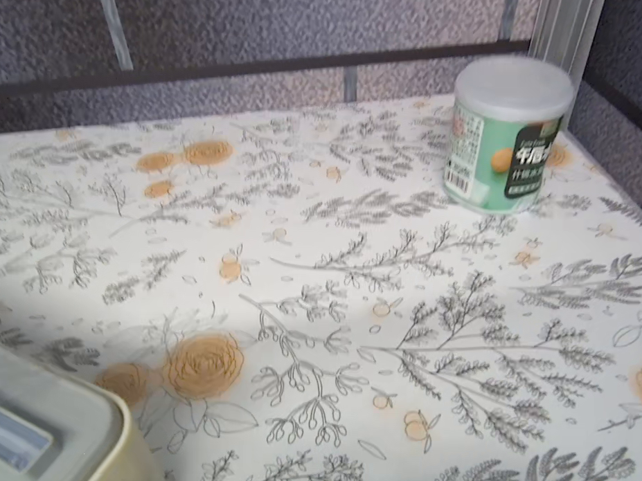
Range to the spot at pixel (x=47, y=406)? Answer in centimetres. 14.5 cm
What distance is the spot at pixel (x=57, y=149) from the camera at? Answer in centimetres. 40.1 cm
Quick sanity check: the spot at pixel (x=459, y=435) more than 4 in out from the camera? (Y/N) Y
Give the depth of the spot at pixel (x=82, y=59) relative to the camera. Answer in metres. 0.446 m
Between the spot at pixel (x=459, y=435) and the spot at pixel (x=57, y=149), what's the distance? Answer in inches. 14.9 in
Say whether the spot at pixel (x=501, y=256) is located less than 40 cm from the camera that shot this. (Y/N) Y
